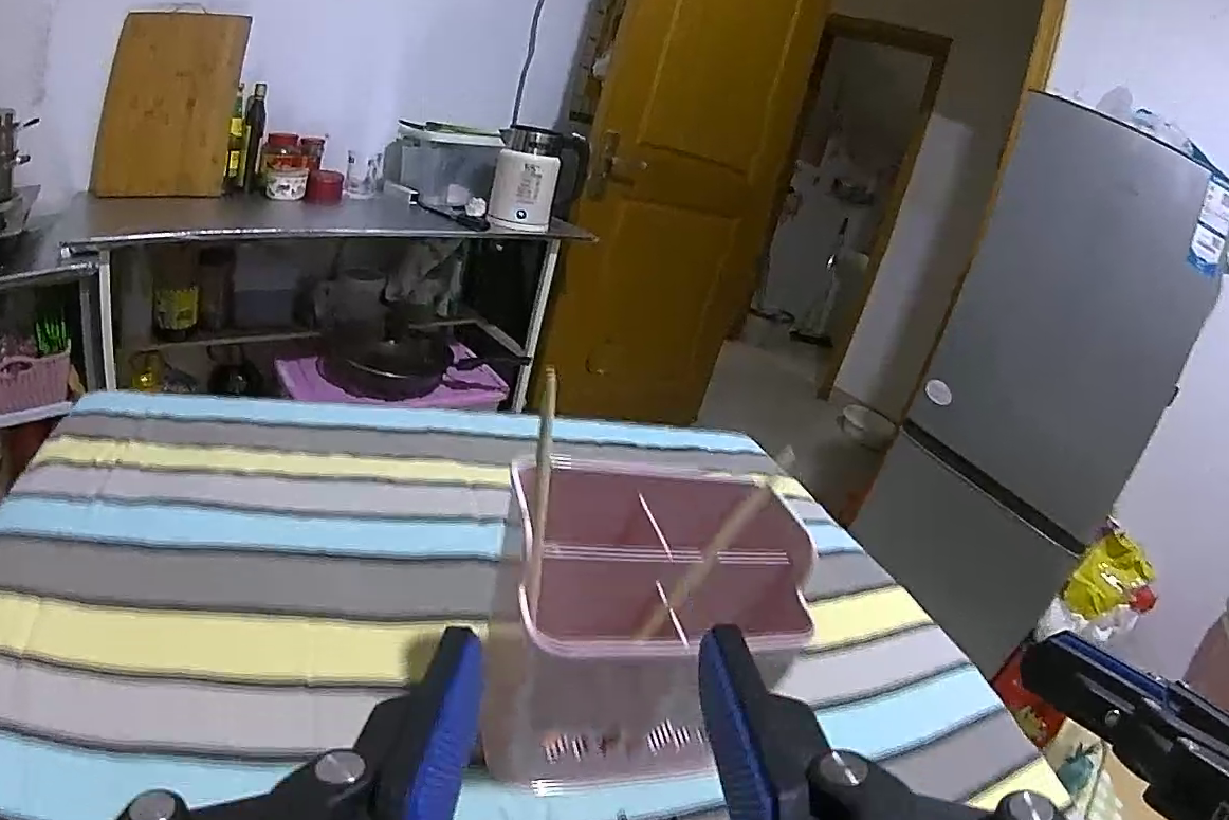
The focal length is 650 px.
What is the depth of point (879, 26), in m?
2.436
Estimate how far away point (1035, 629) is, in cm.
116.5
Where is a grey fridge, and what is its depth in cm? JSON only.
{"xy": [1093, 285], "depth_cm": 88.0}
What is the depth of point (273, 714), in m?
0.295
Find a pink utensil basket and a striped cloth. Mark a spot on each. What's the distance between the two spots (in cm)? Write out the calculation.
Pink utensil basket: pixel (582, 700), depth ~ 27.7 cm
Striped cloth: pixel (187, 605), depth ~ 33.2 cm
Offset across the image ~ 23.8 cm
Depth offset = 33.2 - 27.7 = 5.5 cm
Straight-line distance = sqrt(offset across the image**2 + depth offset**2) = sqrt(23.8**2 + 5.5**2) = 24.4 cm
